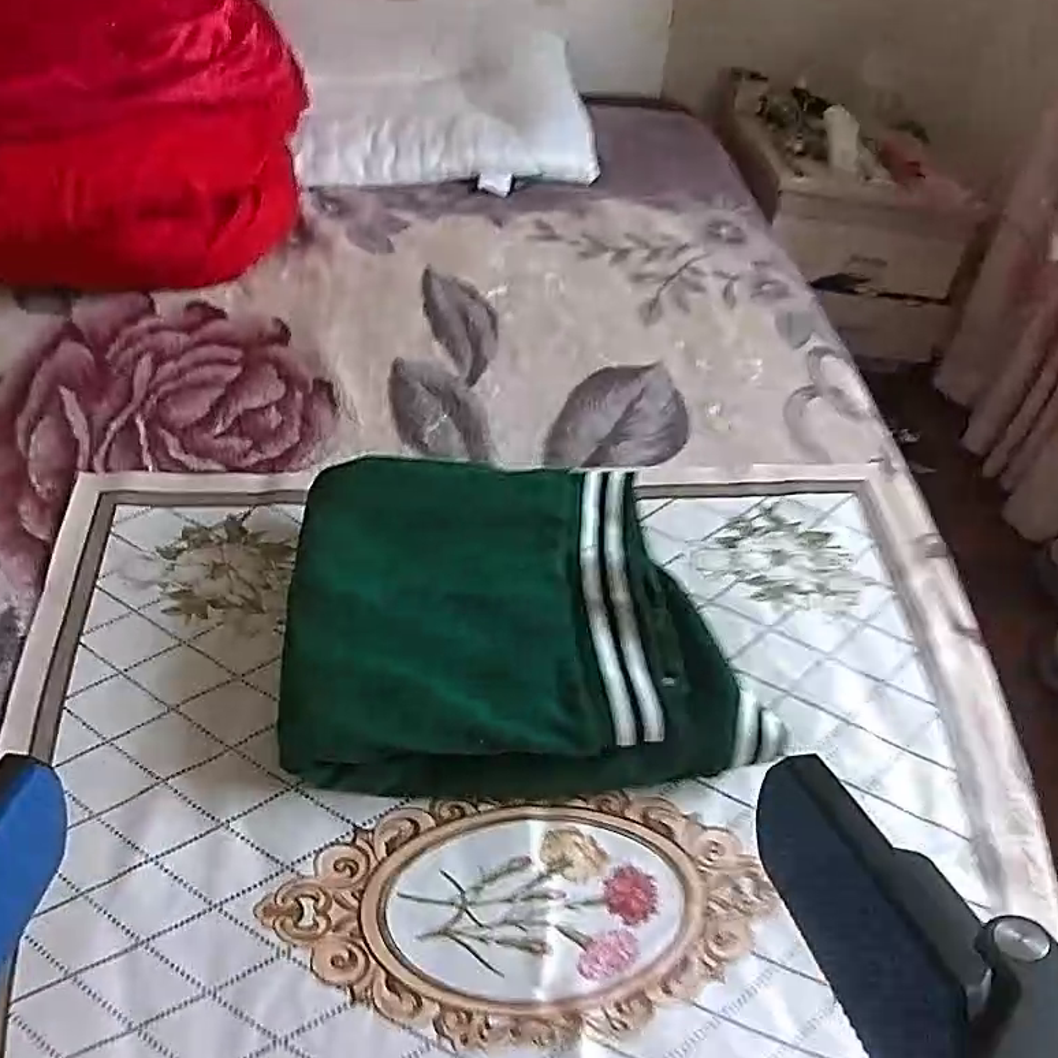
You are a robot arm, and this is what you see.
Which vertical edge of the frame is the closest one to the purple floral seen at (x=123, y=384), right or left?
left

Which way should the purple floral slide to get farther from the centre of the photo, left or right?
left

